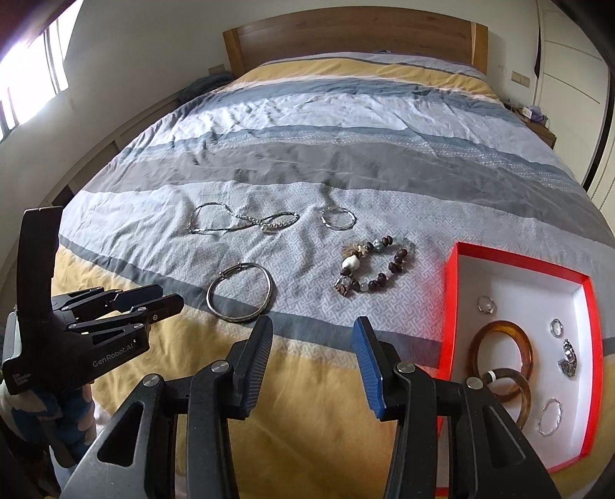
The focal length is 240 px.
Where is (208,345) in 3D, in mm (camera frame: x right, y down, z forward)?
(-98, 79, 197)

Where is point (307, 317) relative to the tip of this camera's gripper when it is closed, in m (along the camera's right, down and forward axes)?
(-0.006, 0.013, 0.077)

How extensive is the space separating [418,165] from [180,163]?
50.0 centimetres

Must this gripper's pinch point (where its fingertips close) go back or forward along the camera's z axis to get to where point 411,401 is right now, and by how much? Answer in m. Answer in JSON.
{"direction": "back", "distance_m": 0.075}

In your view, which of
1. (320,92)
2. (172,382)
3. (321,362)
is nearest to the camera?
(172,382)

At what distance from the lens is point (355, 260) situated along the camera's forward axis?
0.224 m

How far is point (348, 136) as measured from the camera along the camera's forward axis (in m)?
0.418

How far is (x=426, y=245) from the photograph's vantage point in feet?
0.749

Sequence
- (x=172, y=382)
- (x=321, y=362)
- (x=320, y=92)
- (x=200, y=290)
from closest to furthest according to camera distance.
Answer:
(x=172, y=382) → (x=321, y=362) → (x=200, y=290) → (x=320, y=92)

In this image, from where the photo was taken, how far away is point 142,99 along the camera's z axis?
1080mm

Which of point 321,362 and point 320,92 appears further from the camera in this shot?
point 320,92

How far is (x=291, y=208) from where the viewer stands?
296 mm

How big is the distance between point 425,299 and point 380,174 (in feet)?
0.664

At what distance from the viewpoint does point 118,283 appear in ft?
0.844

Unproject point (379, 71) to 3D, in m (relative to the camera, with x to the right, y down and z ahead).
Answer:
(0.335, -0.957, 0.870)

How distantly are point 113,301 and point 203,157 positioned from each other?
40.8 centimetres

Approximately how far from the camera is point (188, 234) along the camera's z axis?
0.290 m

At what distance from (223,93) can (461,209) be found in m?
1.361

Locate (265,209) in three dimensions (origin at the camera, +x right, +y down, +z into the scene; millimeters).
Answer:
(-62, -68, 300)

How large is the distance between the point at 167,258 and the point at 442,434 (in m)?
0.350

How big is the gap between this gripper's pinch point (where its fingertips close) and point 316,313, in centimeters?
7.9

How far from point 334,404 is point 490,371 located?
0.409 ft

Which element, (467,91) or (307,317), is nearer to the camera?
(307,317)

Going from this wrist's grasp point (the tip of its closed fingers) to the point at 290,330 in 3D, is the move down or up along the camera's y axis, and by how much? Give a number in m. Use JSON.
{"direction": "down", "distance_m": 0.024}

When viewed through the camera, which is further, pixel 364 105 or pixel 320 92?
pixel 320 92

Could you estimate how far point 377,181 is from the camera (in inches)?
12.06

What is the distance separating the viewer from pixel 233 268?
25.1cm
